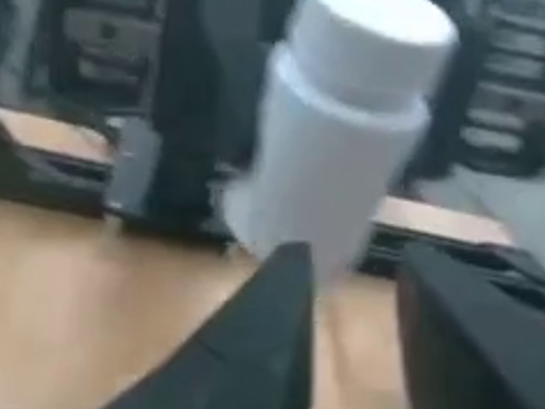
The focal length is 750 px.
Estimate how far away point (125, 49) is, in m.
0.256
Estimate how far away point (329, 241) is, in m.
0.180
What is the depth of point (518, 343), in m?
0.073
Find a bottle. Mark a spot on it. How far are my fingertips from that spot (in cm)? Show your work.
Where the fingertips would meet: at (365, 289), depth ≈ 10.9 cm
Bottle: at (356, 61), depth ≈ 15.9 cm
Ahead = object depth − fingertip depth = 15.9 − 10.9 = 5.0 cm
Right of the fingertips ≈ 0.3 cm
Down from the fingertips ≈ -4.0 cm
Total distance = √(ahead² + right² + down²) = √(5.0² + 0.3² + (-4.0)²) = 6.4 cm
